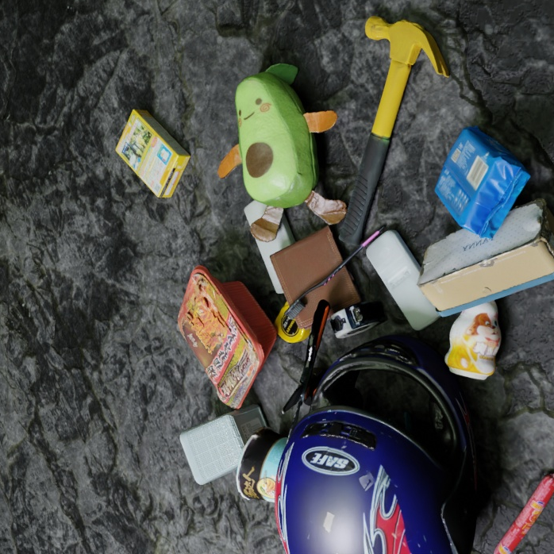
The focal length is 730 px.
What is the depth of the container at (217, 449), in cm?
114.3
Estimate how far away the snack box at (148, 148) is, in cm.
123.2
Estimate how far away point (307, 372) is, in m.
0.961
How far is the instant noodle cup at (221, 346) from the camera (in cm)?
111.0
